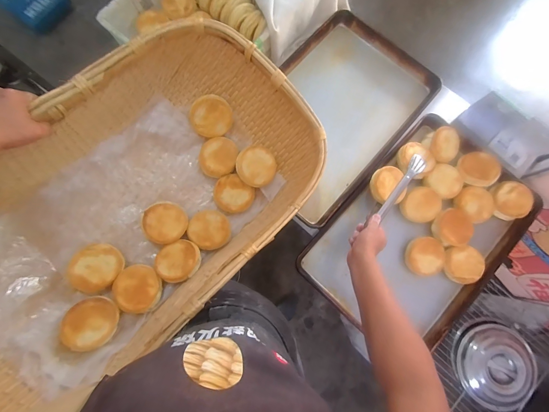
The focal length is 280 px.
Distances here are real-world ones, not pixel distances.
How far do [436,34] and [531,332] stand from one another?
180.0 centimetres

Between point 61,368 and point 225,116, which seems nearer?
point 61,368

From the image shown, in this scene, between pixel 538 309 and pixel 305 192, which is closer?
pixel 305 192

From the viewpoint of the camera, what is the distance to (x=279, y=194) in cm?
71.1

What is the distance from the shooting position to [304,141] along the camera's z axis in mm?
669

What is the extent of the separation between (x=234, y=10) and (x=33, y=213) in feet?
2.419

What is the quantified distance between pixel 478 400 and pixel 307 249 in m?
1.049

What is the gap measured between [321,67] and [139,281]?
776mm

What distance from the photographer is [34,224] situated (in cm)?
58.9

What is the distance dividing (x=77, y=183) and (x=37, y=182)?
0.072 meters

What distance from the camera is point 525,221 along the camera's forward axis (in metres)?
0.747

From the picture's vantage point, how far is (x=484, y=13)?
5.789 ft

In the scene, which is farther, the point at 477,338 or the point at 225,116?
the point at 477,338

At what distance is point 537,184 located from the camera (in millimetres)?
788

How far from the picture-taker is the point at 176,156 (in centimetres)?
72.2

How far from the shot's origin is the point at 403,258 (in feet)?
2.496

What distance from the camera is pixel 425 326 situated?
73.2 centimetres

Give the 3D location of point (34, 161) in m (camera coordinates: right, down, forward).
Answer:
(-0.496, -0.092, 0.569)

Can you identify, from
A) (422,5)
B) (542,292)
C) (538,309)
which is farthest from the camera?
(422,5)

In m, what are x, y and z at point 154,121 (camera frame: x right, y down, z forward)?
(-0.298, -0.210, 0.683)

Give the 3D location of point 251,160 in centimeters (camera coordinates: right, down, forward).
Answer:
(-5.7, -11.2, 68.2)

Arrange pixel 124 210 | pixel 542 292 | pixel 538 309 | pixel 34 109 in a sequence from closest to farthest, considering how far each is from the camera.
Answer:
pixel 34 109 < pixel 124 210 < pixel 542 292 < pixel 538 309

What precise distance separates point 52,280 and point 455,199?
1.001 meters
